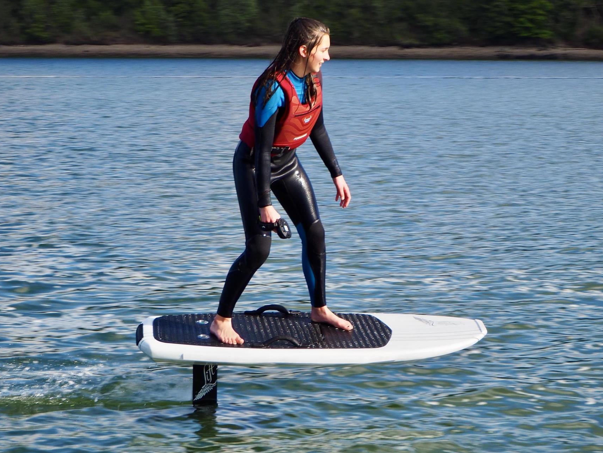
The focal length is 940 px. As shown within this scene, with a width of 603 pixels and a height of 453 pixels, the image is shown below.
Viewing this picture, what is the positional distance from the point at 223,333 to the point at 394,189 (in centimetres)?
869

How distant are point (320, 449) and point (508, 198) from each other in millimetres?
8519

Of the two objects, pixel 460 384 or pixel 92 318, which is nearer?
pixel 460 384

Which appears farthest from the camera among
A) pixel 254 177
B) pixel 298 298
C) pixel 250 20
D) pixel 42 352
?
pixel 250 20

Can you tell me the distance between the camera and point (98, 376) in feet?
19.4

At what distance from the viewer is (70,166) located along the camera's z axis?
16.2 meters

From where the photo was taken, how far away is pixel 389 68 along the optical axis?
182 ft

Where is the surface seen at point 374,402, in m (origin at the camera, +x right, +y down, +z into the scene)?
(0.43, 1.05, 5.62)

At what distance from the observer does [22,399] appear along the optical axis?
554 cm

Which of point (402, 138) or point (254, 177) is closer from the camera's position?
point (254, 177)

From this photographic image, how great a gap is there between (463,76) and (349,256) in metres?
39.0

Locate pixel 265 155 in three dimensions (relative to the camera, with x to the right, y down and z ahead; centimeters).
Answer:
(-19, -38, 502)

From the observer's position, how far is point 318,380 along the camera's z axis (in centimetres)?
597

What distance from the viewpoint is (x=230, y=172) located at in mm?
15591

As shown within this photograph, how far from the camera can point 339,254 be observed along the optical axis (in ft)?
30.5

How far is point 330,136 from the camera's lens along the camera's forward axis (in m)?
20.9

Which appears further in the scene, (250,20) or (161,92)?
(250,20)

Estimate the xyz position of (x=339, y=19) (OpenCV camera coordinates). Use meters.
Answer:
(3.01, -16.32, 74.62)

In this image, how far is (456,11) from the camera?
7177cm

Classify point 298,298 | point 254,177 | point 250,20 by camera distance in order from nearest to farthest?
point 254,177
point 298,298
point 250,20

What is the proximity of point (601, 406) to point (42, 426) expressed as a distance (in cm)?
320

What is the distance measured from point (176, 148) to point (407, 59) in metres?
51.0

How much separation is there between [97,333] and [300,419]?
2052 millimetres
